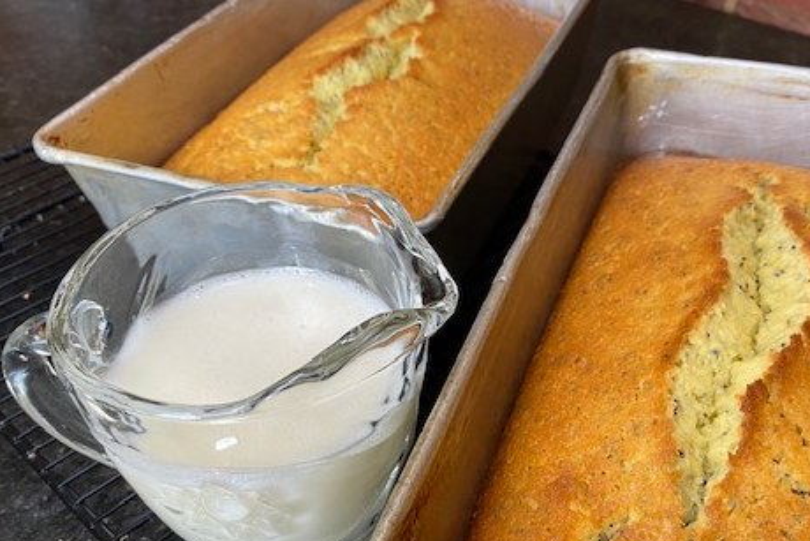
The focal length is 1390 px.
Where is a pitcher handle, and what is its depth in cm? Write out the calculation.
Position in the image: (46, 388)
Edges: (13, 332), (104, 464)
Apparent size = sqrt((104 - 13)**2 + (464 - 332)**2) = 160 px
True size ~ 4.1 cm
Depth = focal length * true size / apparent size = 1390 * 4.1 / 160 = 35.6 cm
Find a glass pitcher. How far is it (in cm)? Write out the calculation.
Position in the image: (266, 437)
Edges: (6, 370), (421, 377)
Apparent size = sqrt((421 - 6)**2 + (377 - 370)**2) = 415 px
True size ~ 10.5 cm
Depth = focal length * true size / apparent size = 1390 * 10.5 / 415 = 35.2 cm
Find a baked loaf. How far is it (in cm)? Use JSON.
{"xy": [751, 446], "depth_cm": 35.9}
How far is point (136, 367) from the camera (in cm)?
35.5
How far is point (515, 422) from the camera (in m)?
0.399
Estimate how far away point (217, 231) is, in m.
0.384
